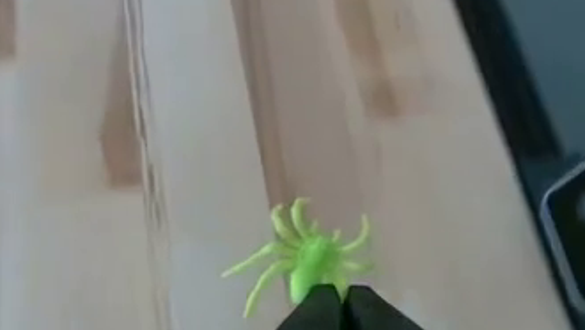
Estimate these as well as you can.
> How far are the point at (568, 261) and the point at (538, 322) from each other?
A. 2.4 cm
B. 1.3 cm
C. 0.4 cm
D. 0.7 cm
A. 2.4 cm
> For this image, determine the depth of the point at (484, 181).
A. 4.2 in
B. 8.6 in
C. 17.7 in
B. 8.6 in
